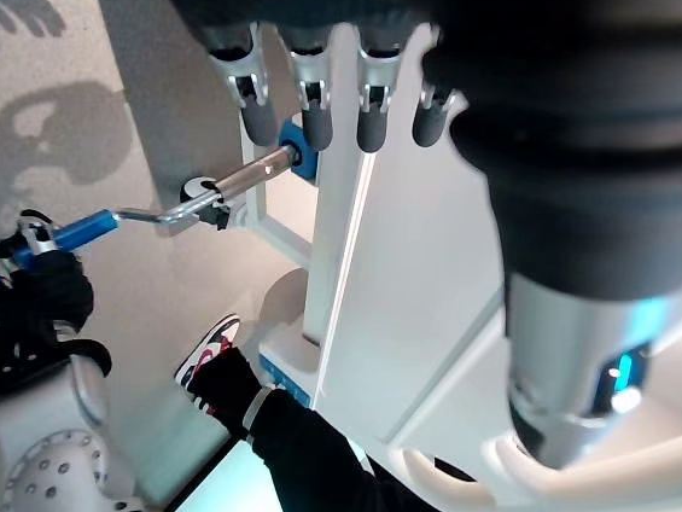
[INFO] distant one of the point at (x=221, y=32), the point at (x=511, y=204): The point at (x=221, y=32).
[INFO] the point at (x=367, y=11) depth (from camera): 0.064 meters.
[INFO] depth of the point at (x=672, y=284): 0.059 meters.
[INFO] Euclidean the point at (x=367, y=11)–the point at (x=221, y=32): 0.041 meters.
